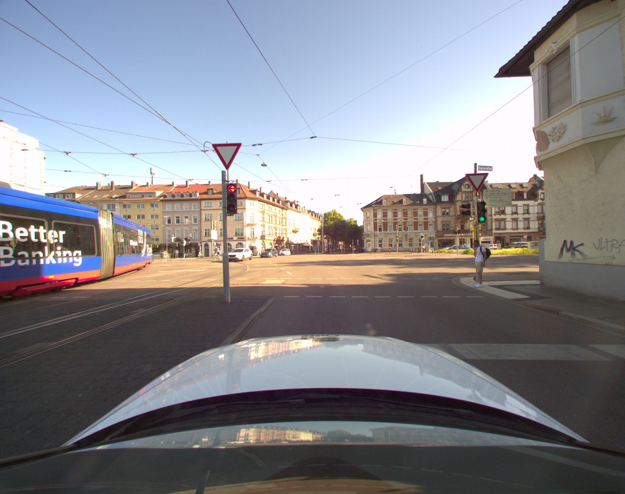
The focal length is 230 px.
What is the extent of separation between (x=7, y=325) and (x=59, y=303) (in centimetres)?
227

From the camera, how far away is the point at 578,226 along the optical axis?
659 centimetres

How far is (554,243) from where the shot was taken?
23.9ft

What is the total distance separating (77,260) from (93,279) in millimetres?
1295

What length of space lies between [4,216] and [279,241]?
6512cm

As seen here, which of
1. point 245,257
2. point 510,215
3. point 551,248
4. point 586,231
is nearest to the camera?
point 586,231

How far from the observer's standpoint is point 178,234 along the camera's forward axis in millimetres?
58565

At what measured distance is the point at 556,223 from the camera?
23.6ft

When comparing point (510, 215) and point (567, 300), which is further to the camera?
point (510, 215)

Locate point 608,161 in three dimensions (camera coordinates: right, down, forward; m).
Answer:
(7.28, -2.08, 5.83)

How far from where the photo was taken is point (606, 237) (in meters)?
5.94

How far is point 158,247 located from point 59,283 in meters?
57.8

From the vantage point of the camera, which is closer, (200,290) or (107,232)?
(200,290)

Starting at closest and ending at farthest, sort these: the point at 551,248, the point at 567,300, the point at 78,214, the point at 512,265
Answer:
1. the point at 567,300
2. the point at 551,248
3. the point at 78,214
4. the point at 512,265

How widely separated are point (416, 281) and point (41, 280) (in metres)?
13.3

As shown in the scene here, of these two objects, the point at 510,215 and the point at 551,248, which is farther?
the point at 510,215

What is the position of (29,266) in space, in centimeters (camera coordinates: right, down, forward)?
(-873, 61, 710)

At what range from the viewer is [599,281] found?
606 cm

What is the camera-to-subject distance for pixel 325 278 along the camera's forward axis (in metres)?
10.9

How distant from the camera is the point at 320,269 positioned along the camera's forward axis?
1467 centimetres

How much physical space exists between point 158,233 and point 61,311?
206 feet

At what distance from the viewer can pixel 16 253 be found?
6.78 metres

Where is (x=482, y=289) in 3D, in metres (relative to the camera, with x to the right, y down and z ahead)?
(5.55, 1.47, 7.85)
